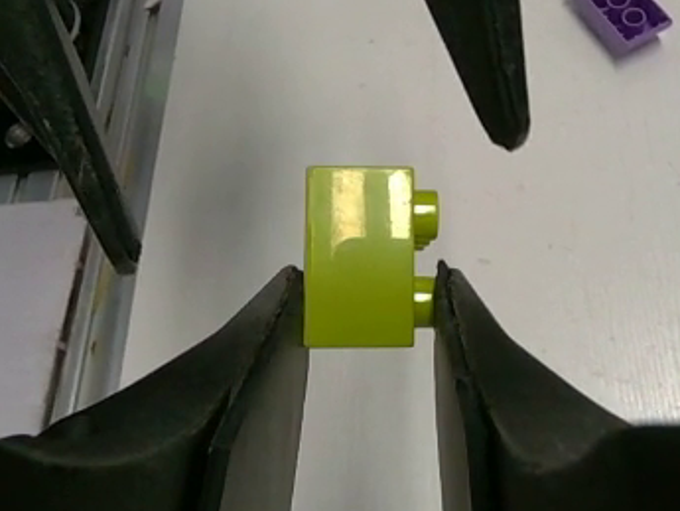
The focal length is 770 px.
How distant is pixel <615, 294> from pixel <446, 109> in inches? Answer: 5.9 inches.
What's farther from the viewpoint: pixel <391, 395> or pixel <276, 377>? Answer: Pixel <391, 395>.
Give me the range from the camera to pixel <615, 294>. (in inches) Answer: 15.4 inches.
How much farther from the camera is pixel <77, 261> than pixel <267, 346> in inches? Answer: 14.8 inches.
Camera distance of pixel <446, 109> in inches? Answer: 18.1 inches.
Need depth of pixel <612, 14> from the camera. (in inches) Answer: 17.2 inches.
